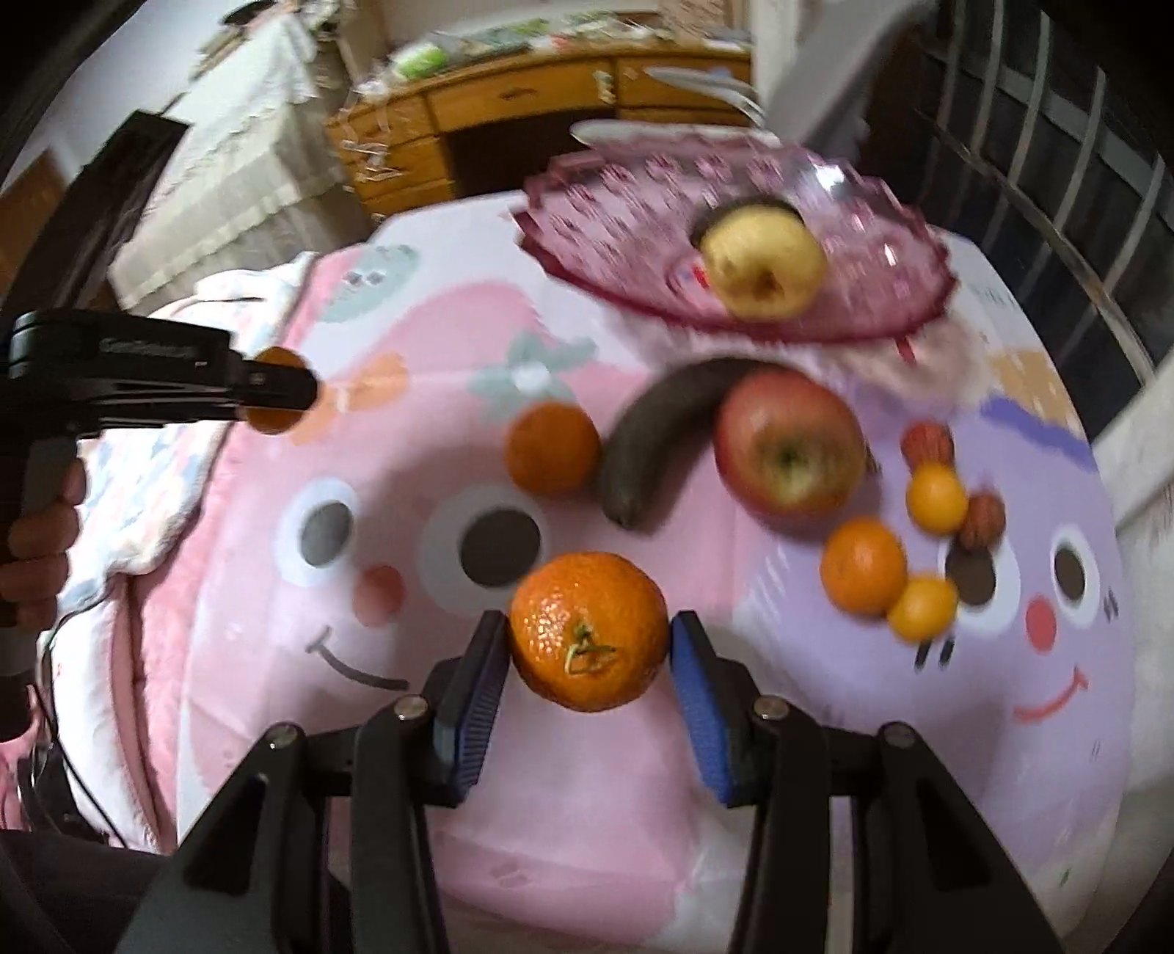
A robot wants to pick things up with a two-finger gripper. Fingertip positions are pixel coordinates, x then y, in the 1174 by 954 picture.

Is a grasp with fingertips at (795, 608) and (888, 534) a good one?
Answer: Yes

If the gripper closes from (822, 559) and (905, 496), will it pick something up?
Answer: No

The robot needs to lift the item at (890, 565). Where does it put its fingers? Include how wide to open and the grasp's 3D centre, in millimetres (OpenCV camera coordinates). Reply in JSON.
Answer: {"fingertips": [[864, 680], [889, 510]], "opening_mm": 83, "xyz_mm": [131, 38, 168]}

